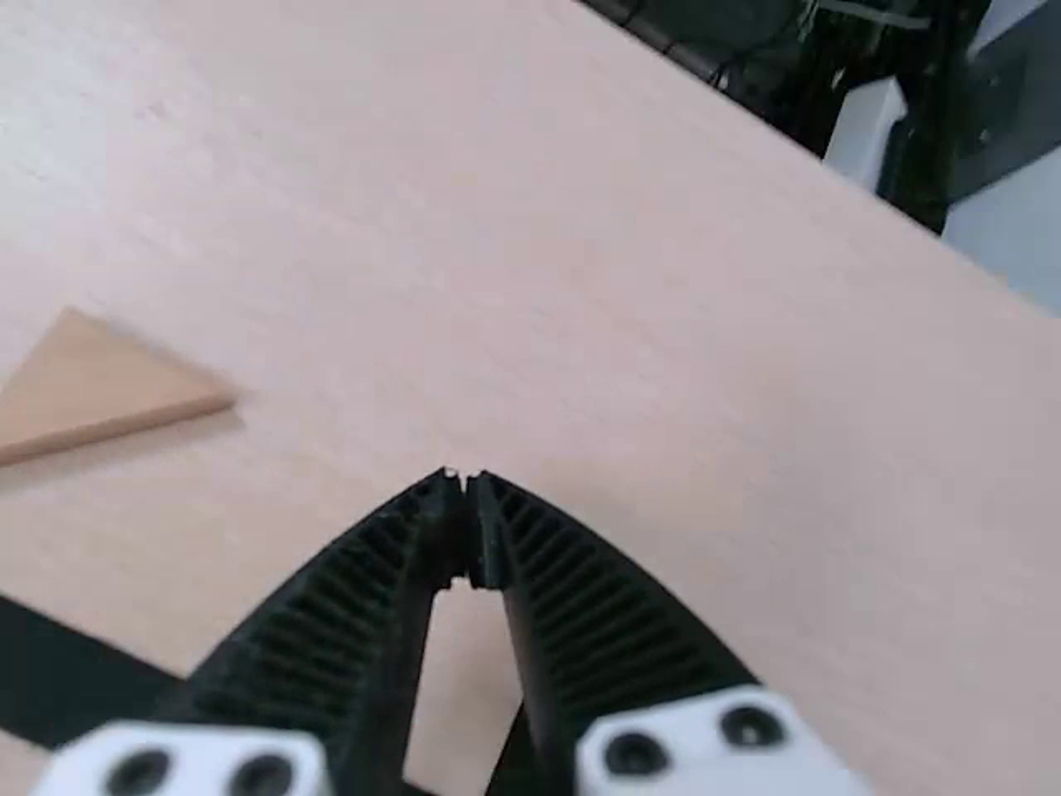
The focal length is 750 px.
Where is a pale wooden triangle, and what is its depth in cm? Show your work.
Position in the image: (100, 390)
Opposite edges: (90, 315), (120, 437)
Span in the image = √((120 − 90)² + (437 − 315)²) = 126 px
True span ≈ 2.5 cm
Distance = focal length × true span ÷ span in the image = 750 × 2.5 ÷ 126 = 14.9 cm
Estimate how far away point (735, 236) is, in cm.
20.2
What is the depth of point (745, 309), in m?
0.20
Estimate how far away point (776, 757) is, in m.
0.07
